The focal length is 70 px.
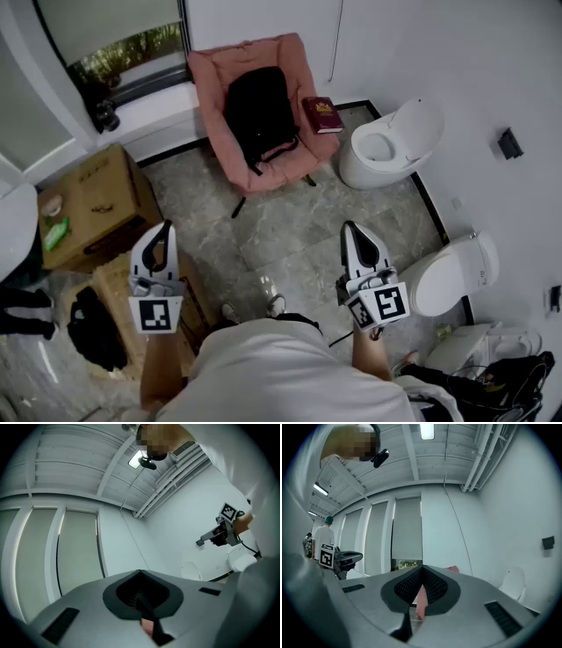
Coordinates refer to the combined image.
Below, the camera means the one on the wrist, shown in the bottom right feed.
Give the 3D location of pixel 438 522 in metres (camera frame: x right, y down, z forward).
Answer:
(0.300, -0.201, 1.221)

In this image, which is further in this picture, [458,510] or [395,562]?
[395,562]

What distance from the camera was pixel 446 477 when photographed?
1.24 metres

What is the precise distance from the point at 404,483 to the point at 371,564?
2.14 m

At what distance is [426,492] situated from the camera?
1.43 m

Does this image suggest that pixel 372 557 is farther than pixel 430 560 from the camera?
Yes

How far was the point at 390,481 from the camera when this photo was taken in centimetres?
138.7

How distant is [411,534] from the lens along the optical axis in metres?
1.44

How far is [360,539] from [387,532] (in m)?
0.94

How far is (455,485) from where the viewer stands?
4.653 feet

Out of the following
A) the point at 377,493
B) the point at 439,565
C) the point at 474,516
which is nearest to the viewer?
the point at 439,565

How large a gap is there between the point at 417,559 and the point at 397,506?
1434 mm

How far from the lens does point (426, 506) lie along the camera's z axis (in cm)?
131.9

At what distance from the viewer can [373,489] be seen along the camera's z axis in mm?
1421

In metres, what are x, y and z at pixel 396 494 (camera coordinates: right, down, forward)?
(-0.664, -1.040, 1.530)

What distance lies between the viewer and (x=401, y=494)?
5.057 feet

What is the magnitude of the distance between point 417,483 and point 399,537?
4.481 feet

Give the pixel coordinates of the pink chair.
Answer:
(452, 569)
